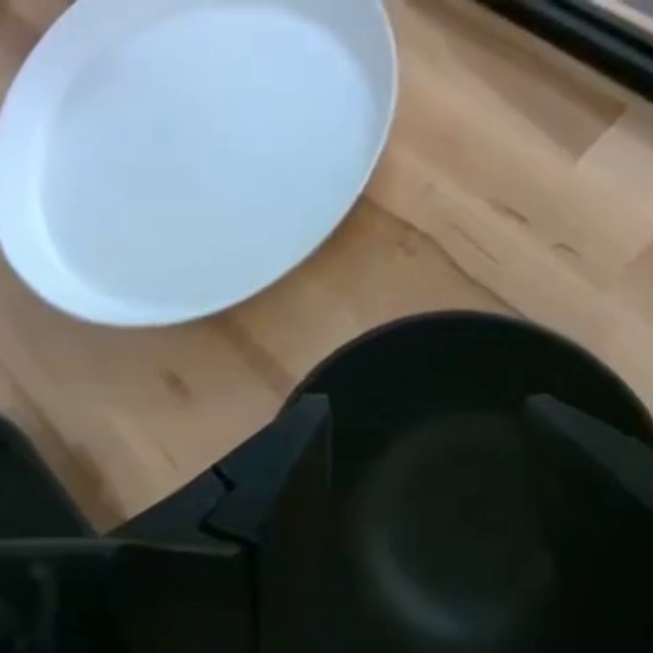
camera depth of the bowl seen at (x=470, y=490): 10 in.
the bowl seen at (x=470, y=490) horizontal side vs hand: Right.
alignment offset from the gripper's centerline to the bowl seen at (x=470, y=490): 1 in to the right; 4 in down.
